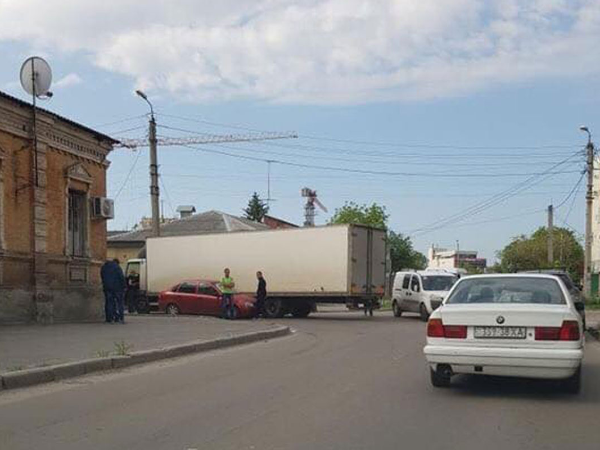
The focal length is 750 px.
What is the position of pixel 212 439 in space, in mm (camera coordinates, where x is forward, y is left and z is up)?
(6588, 775, -1891)

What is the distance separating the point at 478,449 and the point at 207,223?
49466mm

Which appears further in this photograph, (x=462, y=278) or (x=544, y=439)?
(x=462, y=278)

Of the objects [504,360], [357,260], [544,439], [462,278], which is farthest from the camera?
[357,260]

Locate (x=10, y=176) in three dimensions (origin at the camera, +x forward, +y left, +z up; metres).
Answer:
(18.13, 7.04, 1.17)

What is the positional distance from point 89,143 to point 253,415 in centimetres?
1558

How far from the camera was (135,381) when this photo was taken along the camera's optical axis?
1025 centimetres

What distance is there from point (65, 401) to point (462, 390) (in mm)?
4746

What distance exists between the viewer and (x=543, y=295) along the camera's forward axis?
9256 mm

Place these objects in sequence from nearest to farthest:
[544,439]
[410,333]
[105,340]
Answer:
[544,439], [105,340], [410,333]

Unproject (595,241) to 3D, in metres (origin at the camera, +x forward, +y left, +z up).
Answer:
(76.56, -30.34, -1.70)

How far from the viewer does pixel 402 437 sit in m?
6.60

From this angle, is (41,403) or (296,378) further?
(296,378)

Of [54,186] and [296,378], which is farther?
[54,186]

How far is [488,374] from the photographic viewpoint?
8731mm

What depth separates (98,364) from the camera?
1117cm

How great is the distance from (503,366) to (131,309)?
83.7ft

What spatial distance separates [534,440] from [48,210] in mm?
15620

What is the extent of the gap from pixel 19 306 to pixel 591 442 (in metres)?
14.8

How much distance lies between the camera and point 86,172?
2130 cm

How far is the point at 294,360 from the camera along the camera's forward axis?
12.9 metres

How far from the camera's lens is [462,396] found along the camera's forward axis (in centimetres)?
882

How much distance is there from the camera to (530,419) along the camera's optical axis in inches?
294
